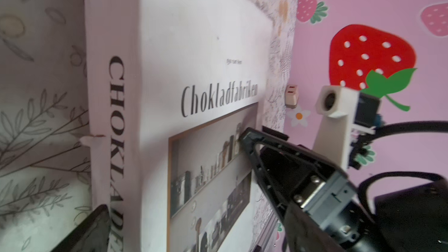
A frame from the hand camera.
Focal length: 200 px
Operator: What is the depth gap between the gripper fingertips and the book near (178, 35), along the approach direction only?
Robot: Estimated 4.4cm.
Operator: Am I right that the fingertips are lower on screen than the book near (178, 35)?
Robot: Yes.
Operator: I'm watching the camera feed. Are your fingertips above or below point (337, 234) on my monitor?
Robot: The fingertips appear above point (337, 234) in the image.
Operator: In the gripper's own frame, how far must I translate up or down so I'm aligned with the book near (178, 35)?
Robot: It's 6.9cm up.
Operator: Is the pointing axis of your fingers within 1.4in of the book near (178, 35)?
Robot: no
